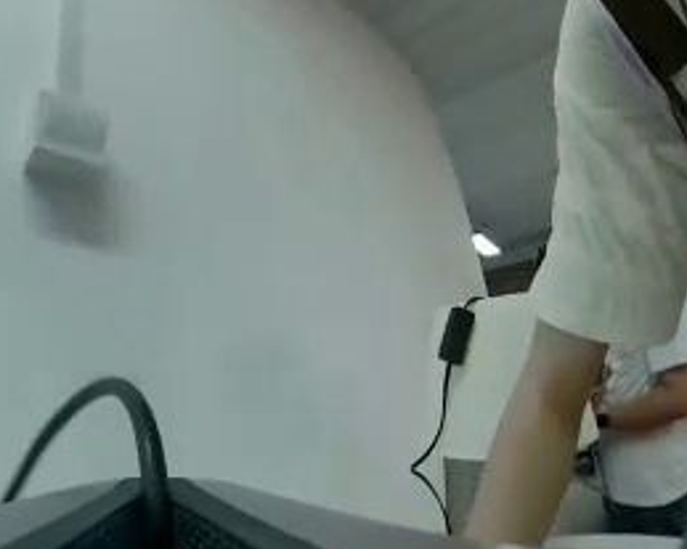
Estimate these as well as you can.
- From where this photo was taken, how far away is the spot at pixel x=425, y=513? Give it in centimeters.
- 94.1 centimeters
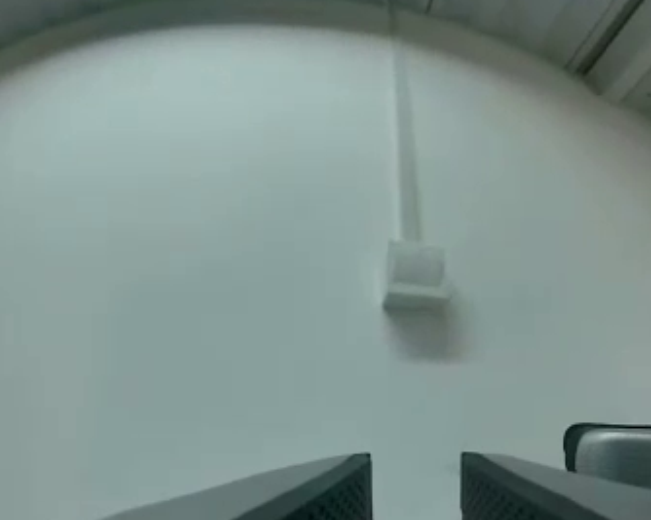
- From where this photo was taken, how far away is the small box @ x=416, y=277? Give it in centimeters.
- 36.2 centimeters
